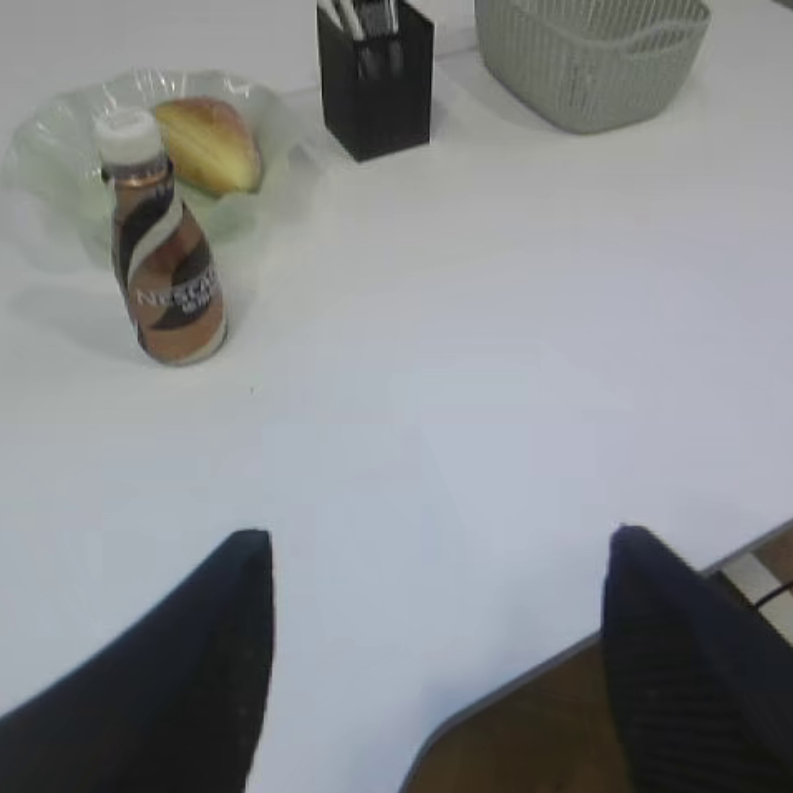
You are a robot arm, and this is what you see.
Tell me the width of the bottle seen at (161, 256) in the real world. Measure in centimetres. 4.8 centimetres
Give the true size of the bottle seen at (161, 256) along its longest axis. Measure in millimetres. 158 millimetres
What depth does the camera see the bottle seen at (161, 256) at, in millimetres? 460 millimetres
